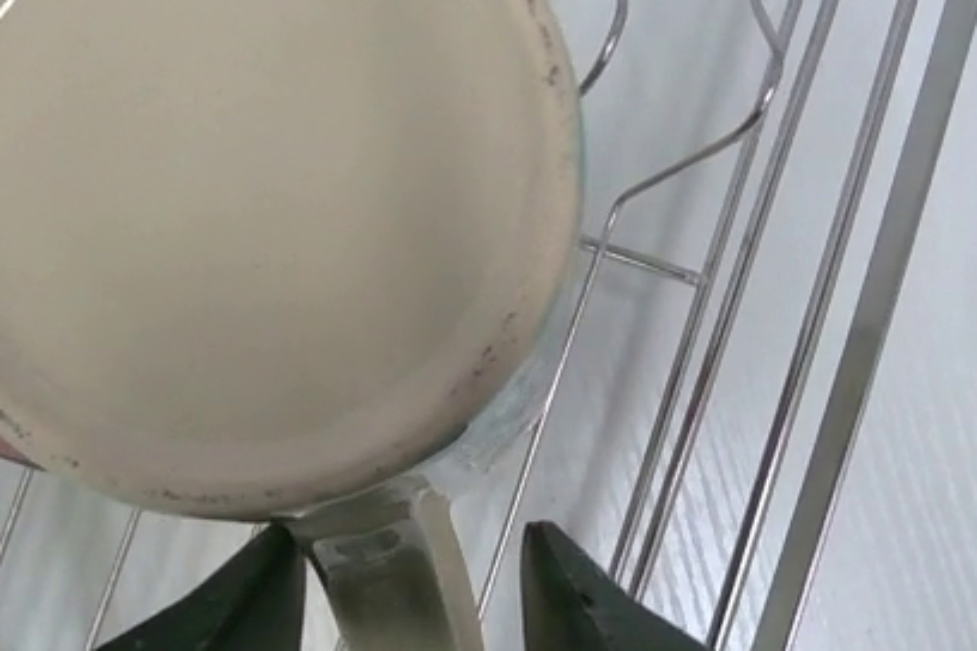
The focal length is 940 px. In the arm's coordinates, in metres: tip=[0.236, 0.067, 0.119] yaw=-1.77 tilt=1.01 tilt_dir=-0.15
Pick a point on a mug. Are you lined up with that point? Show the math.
Mug: at (233, 175)
Going straight down, the gripper lands at: (410, 539)
Error right in the image ≈ -0.015 m
Error up in the image ≈ 0.038 m
Image right, in the arm's axes = (cos(yaw), sin(yaw)) = (cos(-1.77), sin(-1.77)) = (-0.198, -0.980)
Image up, in the arm's axes = (-sin(yaw), cos(yaw)) = (0.980, -0.198)
Move = error right * image right + error up * image up = -0.015 * (-0.198, -0.980) + 0.038 * (0.980, -0.198) = (0.040, 0.007) m
Goal = tip + move = (0.236, 0.067) + (0.040, 0.007) = (0.276, 0.074) m
Distance to move = sqrt(0.040^2 + 0.007^2) = 0.041 m
Lined up (within 0.02 m)? 0.041 >= 0.02, so no
